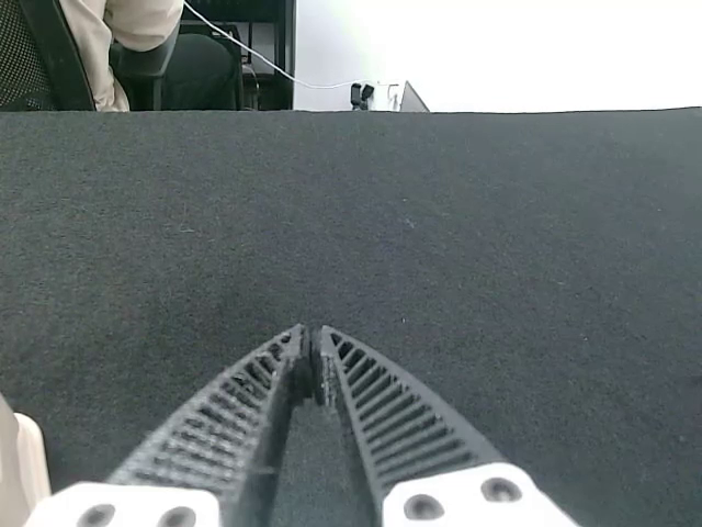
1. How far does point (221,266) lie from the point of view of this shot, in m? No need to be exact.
0.27
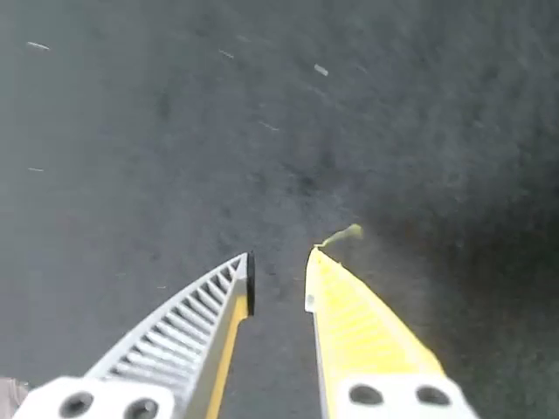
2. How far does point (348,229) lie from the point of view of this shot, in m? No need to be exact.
0.15
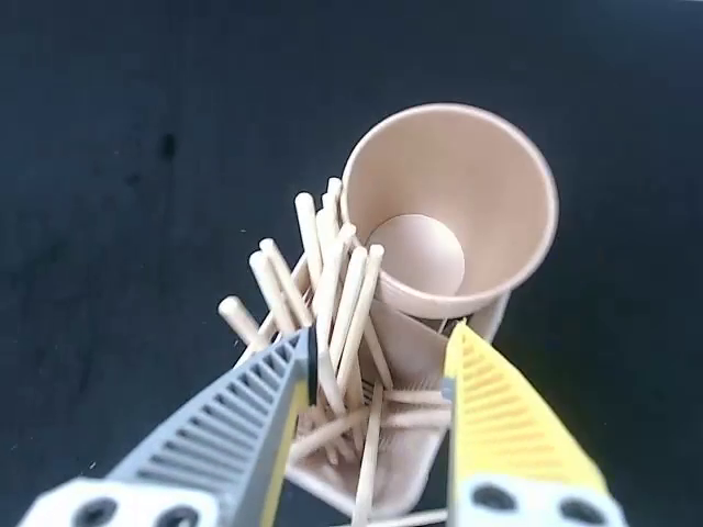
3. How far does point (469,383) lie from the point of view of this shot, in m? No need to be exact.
0.10
